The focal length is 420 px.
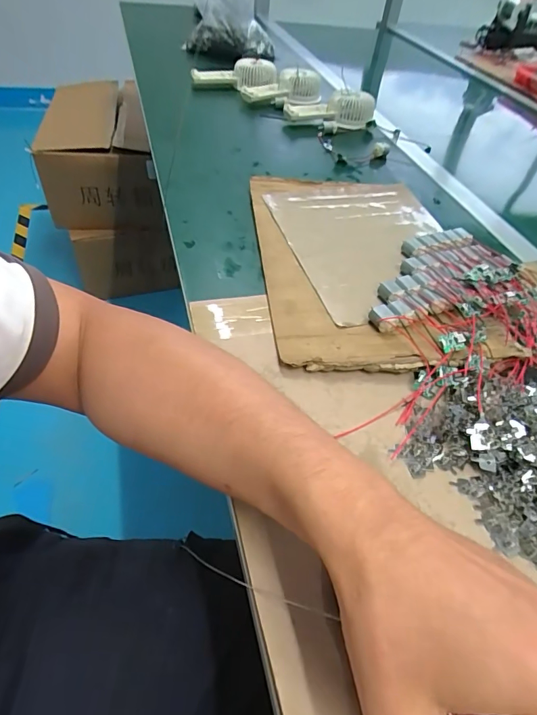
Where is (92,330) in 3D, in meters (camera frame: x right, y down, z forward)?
(-0.124, -0.019, 0.298)

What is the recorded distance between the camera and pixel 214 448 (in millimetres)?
242

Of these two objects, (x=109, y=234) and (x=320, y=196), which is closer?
(x=320, y=196)

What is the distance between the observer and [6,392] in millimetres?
279

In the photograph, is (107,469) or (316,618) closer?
(316,618)

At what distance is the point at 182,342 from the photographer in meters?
0.287

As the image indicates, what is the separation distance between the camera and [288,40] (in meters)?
1.081

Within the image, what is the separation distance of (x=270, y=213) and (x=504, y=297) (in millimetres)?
277

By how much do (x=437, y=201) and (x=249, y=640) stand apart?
1.916 feet

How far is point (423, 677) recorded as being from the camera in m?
0.159

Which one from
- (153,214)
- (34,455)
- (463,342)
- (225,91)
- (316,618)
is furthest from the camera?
(153,214)

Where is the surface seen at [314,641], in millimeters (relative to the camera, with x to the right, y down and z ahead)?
(25, 155, 229)

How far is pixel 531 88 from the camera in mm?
989

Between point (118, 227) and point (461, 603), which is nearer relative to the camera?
point (461, 603)

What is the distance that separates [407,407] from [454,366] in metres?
0.060

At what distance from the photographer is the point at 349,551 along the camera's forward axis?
7.41 inches

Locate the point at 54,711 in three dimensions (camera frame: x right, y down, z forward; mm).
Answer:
(-143, 237, 282)

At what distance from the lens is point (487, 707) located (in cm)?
15.2

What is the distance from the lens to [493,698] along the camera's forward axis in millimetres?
152

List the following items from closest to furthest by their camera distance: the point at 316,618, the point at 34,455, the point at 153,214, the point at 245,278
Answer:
the point at 316,618 < the point at 245,278 < the point at 34,455 < the point at 153,214

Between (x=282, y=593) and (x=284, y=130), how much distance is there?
69.7cm

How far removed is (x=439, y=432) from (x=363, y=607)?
0.175 meters

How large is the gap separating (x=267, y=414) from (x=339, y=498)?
2.42 inches
